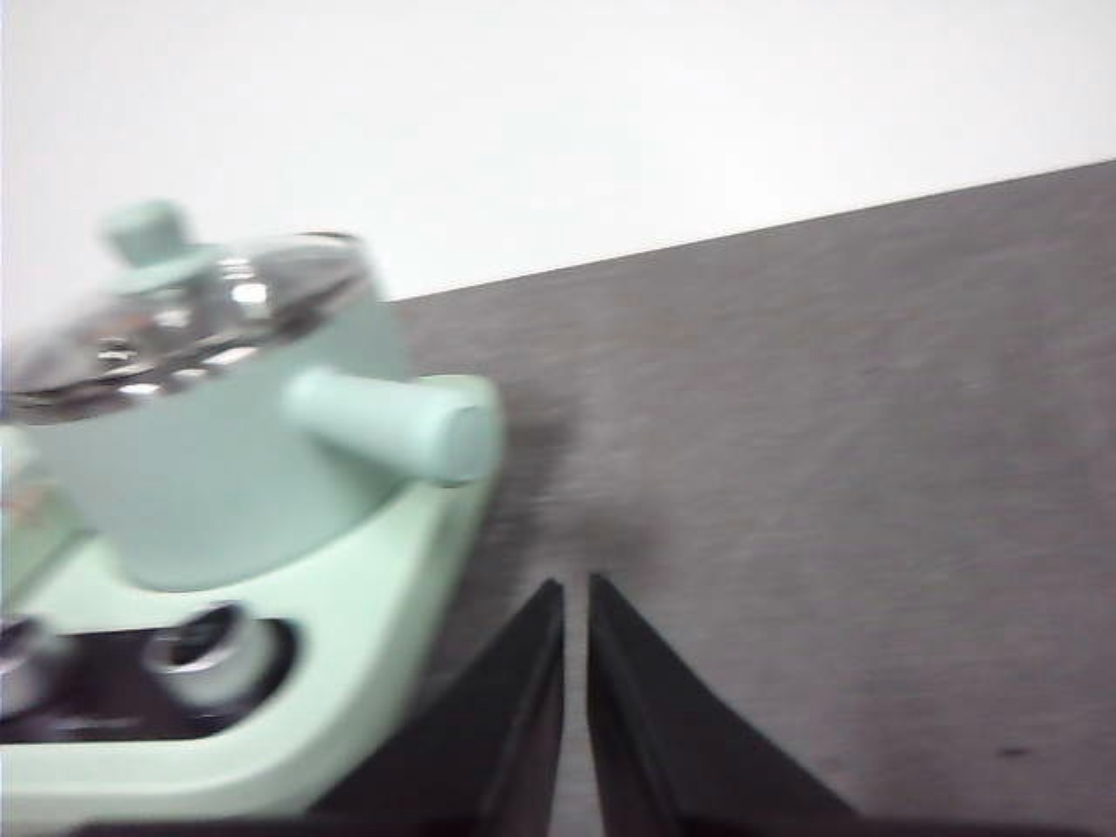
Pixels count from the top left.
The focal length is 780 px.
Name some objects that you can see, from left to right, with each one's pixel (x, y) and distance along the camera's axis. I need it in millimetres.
- mint green toy pot: [229, 412]; 279 mm
- mint green toy stove: [285, 518]; 301 mm

